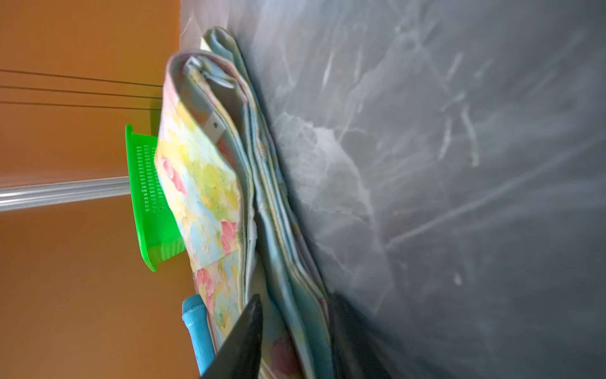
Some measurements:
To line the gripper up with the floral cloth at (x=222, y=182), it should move 4.4 cm to the left and 3.4 cm up.
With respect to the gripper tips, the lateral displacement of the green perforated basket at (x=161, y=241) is 26.5 cm to the left.
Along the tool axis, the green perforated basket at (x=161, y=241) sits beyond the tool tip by 25.9 cm.
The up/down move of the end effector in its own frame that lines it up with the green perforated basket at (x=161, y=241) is 18.7 cm down.
